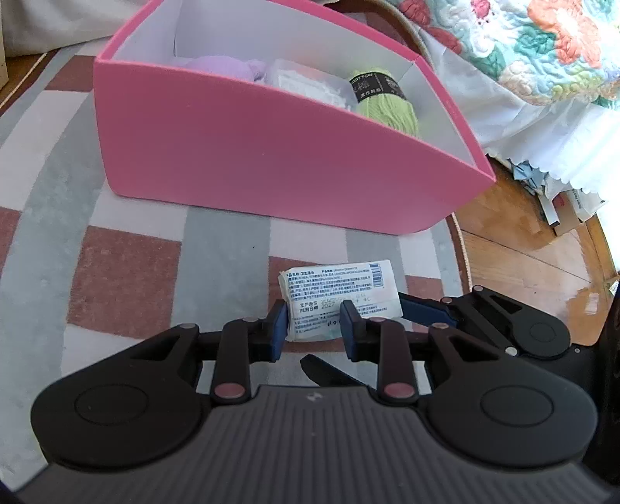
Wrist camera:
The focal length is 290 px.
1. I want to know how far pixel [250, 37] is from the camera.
Roughly 253mm
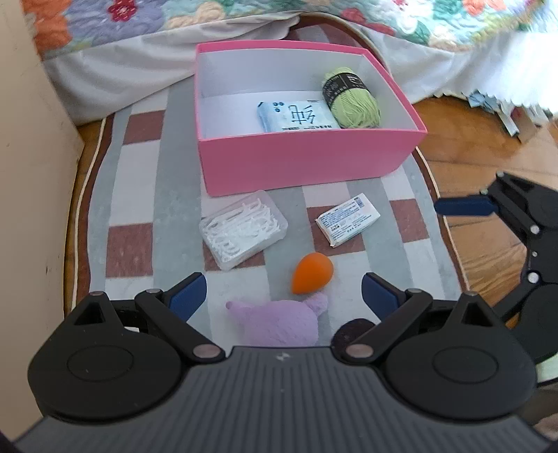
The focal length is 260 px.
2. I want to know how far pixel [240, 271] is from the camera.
Roughly 292mm
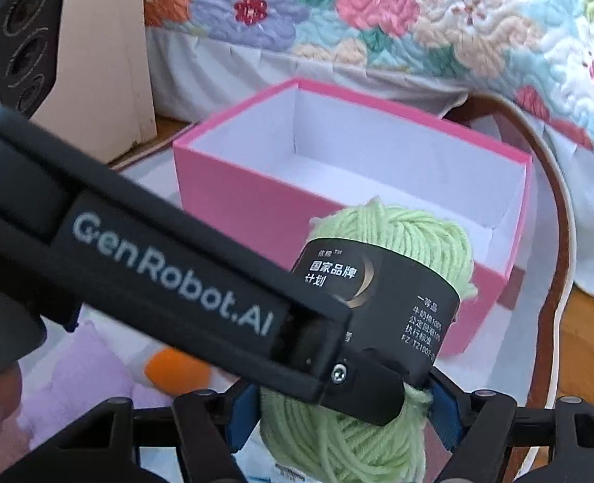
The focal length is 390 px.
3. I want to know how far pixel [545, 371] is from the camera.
Roughly 286mm
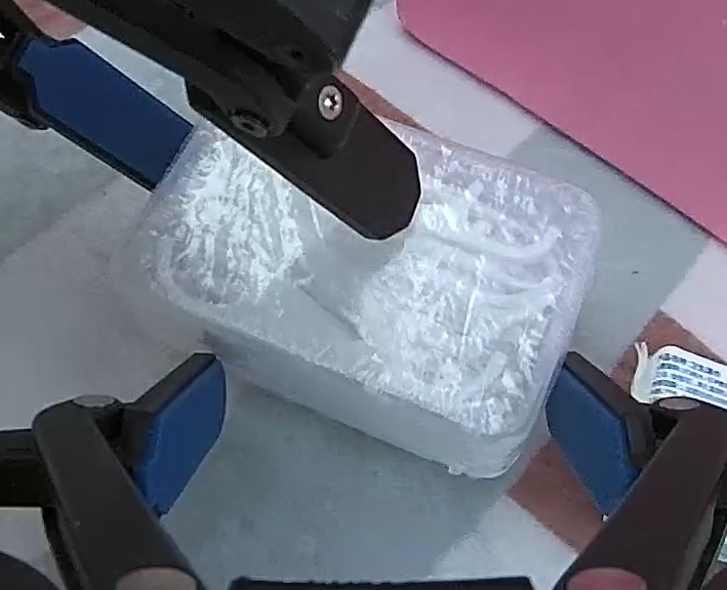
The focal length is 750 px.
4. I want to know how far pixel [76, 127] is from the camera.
Roughly 158mm
